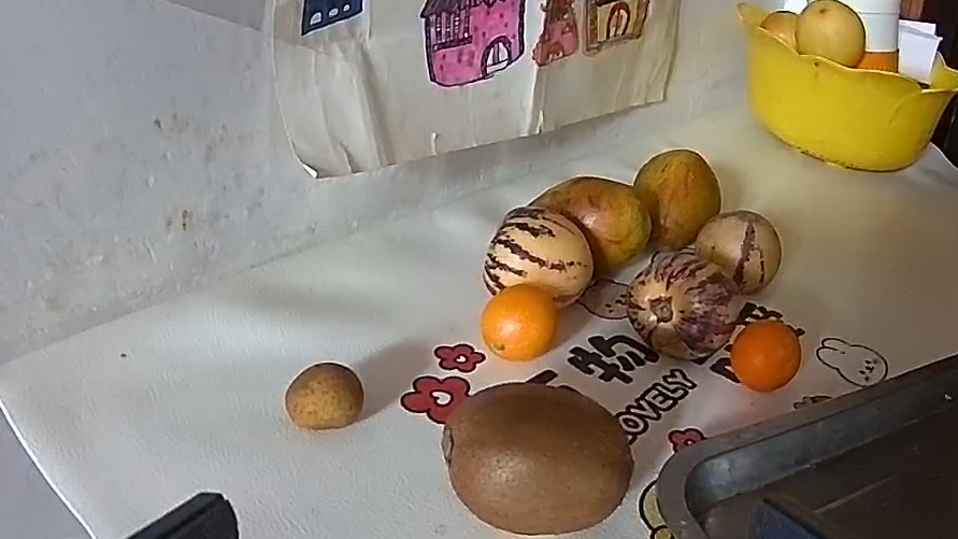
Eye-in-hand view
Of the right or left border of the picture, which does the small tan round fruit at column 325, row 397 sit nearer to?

Left

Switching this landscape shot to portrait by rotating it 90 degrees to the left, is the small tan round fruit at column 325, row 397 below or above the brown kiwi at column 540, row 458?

Below

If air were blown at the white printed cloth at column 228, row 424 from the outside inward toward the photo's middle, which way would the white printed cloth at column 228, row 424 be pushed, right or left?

Right

